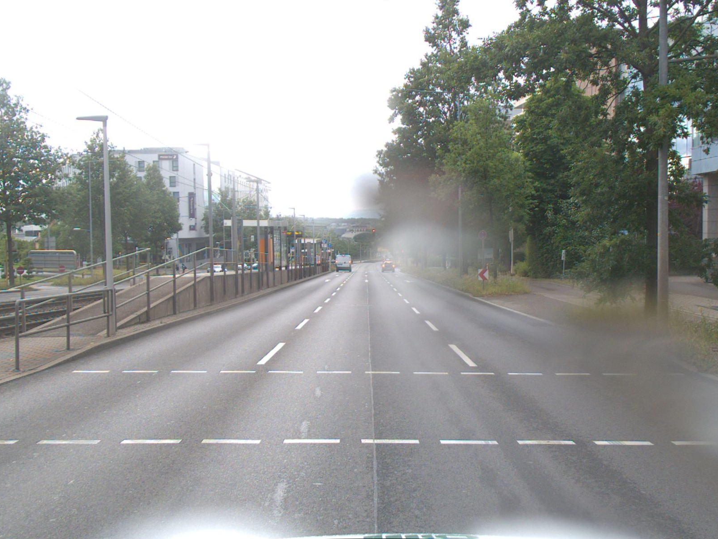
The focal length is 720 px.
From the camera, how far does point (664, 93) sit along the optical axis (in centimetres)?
1281

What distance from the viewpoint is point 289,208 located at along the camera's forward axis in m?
53.2

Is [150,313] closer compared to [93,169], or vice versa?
[150,313]

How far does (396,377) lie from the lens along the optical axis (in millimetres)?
10056

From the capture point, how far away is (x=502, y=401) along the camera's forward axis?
27.1ft

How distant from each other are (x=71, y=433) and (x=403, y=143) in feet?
130

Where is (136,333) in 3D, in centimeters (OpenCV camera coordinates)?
(-455, 124, 1501)

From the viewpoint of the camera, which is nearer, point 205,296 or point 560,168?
point 205,296

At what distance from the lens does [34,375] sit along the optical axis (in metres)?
10.1

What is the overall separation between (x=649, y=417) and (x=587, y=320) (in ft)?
34.7

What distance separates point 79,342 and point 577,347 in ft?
30.2

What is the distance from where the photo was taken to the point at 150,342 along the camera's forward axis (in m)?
14.2

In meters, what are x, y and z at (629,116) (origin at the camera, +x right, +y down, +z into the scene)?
(5.32, -2.86, 14.05)

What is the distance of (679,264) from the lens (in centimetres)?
1629

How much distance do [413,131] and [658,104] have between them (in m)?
30.8

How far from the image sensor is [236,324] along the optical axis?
61.0ft

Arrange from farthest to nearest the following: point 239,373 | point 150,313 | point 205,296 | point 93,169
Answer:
point 93,169 → point 205,296 → point 150,313 → point 239,373

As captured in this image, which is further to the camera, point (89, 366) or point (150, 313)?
point (150, 313)

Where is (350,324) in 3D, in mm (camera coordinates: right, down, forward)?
(-209, 1332, 18500)

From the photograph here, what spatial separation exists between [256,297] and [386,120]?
20506 mm

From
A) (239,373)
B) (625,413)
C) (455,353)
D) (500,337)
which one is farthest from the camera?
(500,337)

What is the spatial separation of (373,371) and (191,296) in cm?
1243

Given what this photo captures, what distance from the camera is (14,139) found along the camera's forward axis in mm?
51983
